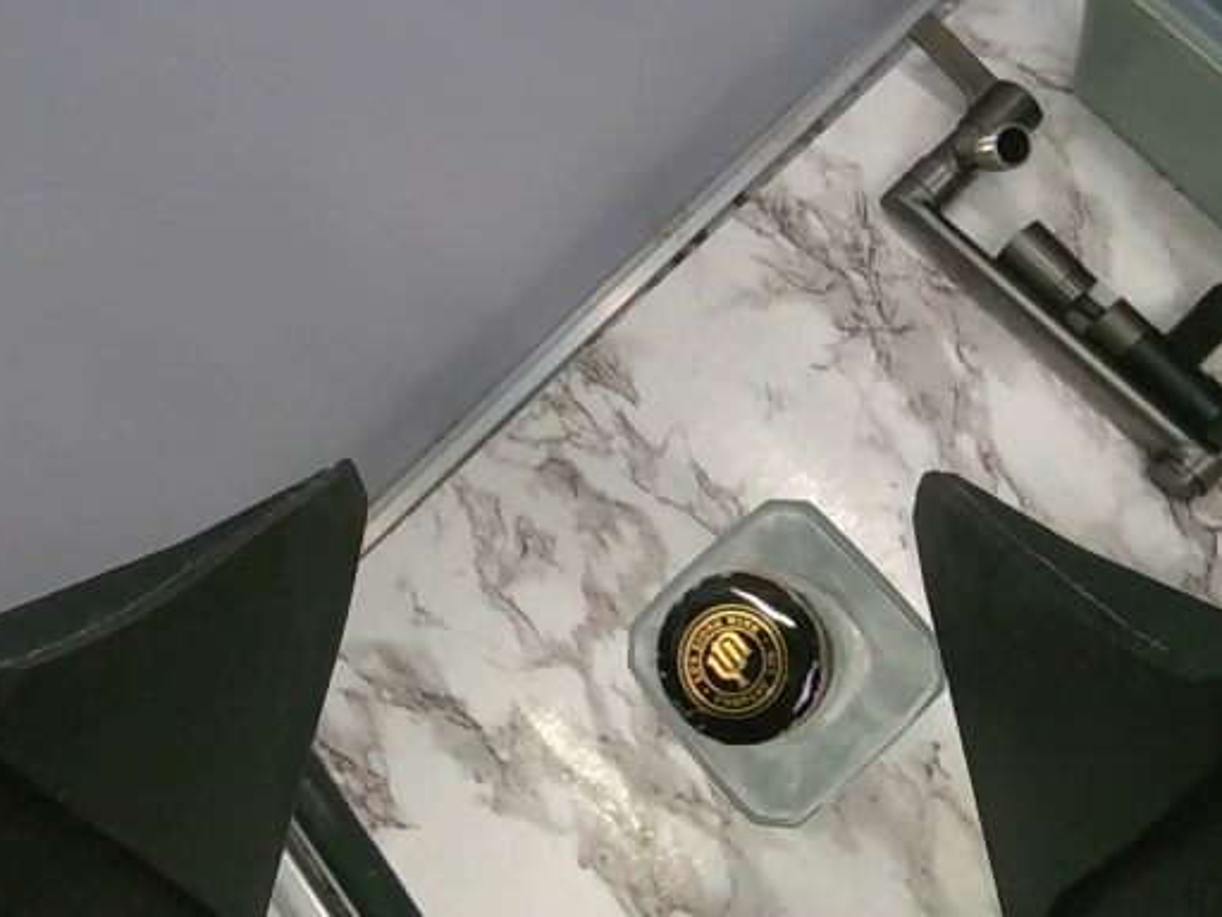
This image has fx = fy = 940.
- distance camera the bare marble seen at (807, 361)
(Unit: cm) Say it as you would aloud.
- Forty-six centimetres.
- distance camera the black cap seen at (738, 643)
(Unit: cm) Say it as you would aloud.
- Sixteen centimetres.
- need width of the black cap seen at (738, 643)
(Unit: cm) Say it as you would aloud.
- Three centimetres.
